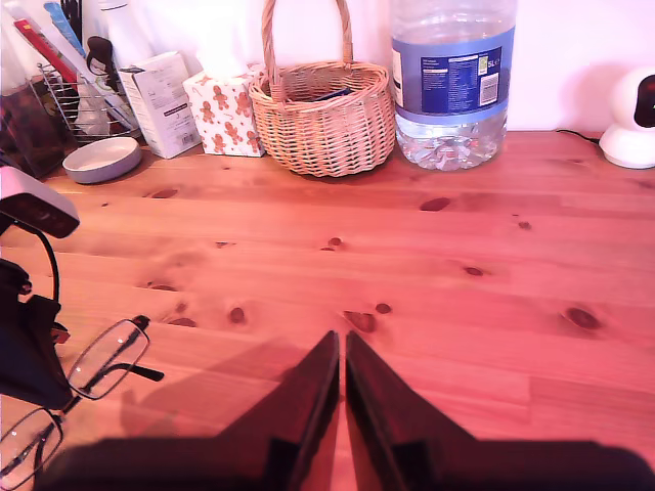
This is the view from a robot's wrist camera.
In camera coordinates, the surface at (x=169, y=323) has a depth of 484 mm.
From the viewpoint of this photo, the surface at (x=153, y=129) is 791 mm away.
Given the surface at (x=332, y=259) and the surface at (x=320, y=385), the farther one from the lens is the surface at (x=332, y=259).
